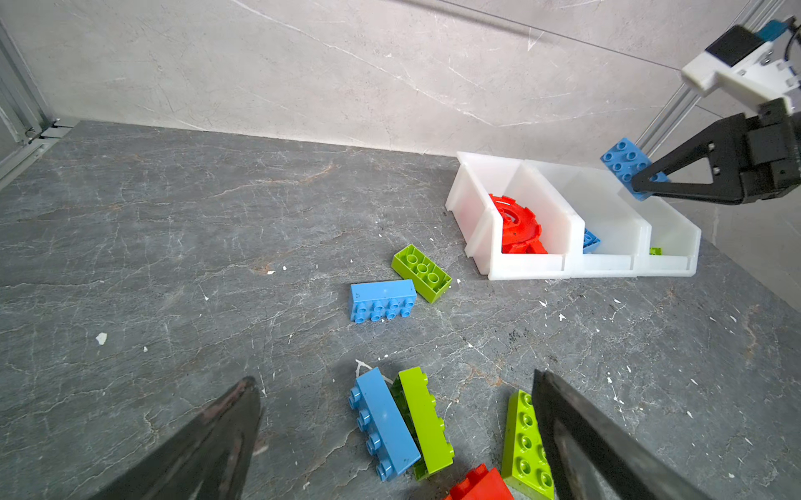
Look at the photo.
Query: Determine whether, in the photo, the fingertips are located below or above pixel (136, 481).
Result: In the photo, the fingertips are above pixel (136, 481).
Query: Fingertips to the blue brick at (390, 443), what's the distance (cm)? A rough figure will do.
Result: 13 centimeters away.
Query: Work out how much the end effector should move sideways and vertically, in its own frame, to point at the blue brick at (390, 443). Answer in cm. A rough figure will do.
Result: You'd move 1 centimeter left and 11 centimeters down.
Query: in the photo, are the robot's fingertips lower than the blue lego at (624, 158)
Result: Yes.
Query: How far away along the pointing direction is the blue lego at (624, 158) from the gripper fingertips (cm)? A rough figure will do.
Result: Estimated 26 centimeters.
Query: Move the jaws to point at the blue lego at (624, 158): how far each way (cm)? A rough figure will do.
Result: Roughly 26 centimeters right and 2 centimeters up.
